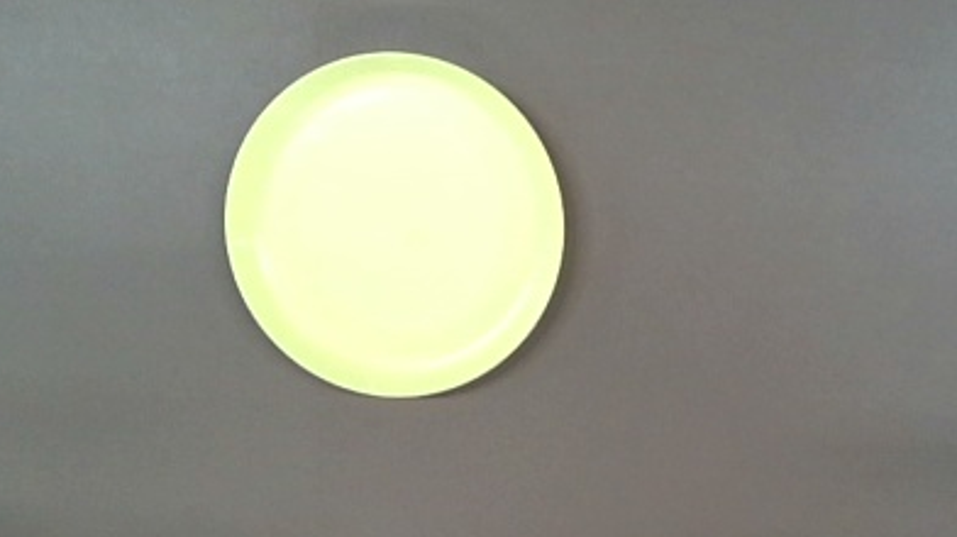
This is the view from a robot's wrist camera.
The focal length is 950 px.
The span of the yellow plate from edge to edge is 18 cm.
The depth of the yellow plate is 52 cm.
